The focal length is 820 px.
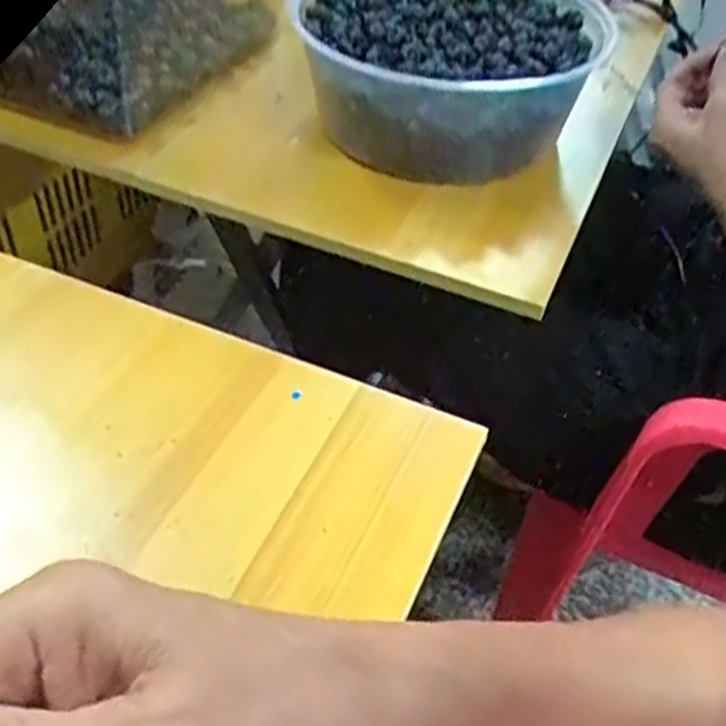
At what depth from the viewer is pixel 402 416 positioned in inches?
16.99

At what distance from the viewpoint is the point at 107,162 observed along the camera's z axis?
59.8 centimetres

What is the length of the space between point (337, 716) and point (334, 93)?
49.1cm

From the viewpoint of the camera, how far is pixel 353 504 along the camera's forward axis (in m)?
0.398

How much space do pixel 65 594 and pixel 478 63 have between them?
0.548 meters

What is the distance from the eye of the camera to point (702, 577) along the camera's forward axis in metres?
0.658

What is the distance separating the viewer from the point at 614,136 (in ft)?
2.369

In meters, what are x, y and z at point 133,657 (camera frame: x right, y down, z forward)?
(-0.047, 0.060, 0.170)

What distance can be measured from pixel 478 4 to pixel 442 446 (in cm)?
43.7

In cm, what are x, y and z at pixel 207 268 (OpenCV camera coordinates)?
(-23.0, -14.0, 122.5)

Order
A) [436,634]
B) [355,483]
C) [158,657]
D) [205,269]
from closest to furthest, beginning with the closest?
1. [158,657]
2. [436,634]
3. [355,483]
4. [205,269]

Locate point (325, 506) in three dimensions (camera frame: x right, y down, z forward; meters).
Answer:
(-0.018, 0.070, 0.399)

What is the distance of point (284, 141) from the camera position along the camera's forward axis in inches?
26.21

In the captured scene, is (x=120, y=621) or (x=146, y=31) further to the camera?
(x=146, y=31)

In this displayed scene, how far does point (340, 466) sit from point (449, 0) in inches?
18.07

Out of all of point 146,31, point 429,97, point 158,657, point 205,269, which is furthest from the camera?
point 205,269

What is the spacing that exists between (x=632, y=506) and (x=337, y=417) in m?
0.298

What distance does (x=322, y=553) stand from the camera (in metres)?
0.387

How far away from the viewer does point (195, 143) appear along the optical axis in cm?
72.7

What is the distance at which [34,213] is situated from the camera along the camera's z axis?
1.082 metres

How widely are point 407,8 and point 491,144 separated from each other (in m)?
0.151

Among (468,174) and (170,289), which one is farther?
(170,289)

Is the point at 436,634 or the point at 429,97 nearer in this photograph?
the point at 436,634
